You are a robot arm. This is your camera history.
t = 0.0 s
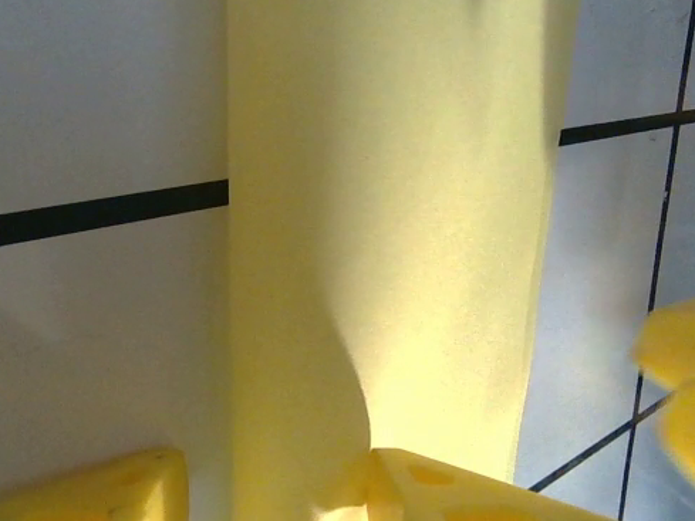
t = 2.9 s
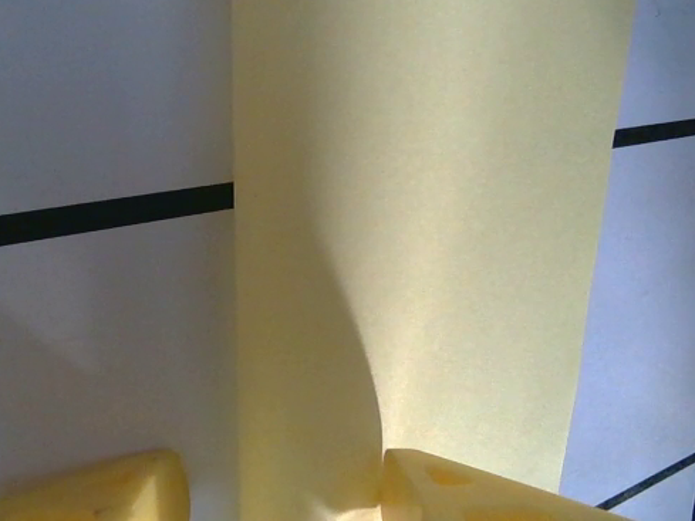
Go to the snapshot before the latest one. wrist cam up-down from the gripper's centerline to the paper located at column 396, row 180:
Up: 42 millimeters.
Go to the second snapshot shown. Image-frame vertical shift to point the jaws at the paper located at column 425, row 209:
Up.
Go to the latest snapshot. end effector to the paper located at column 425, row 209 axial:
24 millimeters.
